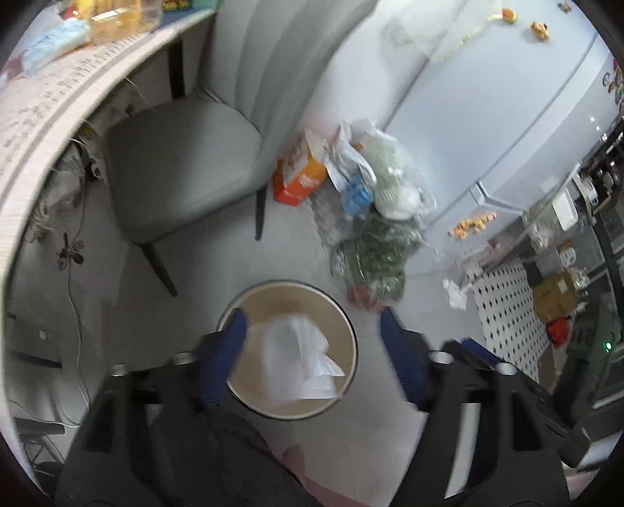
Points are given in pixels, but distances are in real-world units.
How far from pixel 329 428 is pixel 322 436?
42 millimetres

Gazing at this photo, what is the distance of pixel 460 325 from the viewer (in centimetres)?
107.4

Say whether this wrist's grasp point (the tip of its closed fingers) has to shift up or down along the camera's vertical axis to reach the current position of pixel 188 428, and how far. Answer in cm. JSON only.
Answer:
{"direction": "down", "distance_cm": 1.6}

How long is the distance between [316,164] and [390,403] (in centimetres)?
97.4

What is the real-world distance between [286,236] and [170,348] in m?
0.611

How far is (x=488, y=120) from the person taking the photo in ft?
1.523

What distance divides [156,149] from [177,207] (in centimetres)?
19.0

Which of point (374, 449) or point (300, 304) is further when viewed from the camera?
point (374, 449)

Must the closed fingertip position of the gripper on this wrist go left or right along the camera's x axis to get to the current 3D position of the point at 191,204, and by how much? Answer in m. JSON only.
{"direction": "left", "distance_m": 0.227}

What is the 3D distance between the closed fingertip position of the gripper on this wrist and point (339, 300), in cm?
79.6

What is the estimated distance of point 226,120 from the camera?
0.545 m

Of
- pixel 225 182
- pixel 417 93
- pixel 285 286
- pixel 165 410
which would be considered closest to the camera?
pixel 165 410

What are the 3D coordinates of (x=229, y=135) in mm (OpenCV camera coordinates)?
(-202, -282, 521)

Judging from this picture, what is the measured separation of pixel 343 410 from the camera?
721 millimetres

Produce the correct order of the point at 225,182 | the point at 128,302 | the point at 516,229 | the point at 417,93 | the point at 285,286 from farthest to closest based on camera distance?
1. the point at 516,229
2. the point at 417,93
3. the point at 128,302
4. the point at 225,182
5. the point at 285,286

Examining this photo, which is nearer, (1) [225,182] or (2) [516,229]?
(1) [225,182]

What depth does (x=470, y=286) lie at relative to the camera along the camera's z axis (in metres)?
1.203

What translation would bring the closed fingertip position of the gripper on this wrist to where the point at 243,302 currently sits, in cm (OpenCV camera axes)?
(-11.5, 5.4, 25.6)

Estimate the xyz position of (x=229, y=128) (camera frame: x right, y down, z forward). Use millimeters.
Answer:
(-209, -312, 534)

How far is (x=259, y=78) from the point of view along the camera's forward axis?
489mm

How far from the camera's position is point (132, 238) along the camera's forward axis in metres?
0.371

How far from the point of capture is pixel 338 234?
89.8 cm

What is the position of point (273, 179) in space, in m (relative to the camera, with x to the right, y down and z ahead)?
(-0.171, -0.319, 1.042)

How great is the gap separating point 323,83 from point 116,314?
3.614 ft

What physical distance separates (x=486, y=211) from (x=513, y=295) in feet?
4.334

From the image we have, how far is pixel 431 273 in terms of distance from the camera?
1.153 m

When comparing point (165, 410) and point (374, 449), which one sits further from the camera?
point (374, 449)
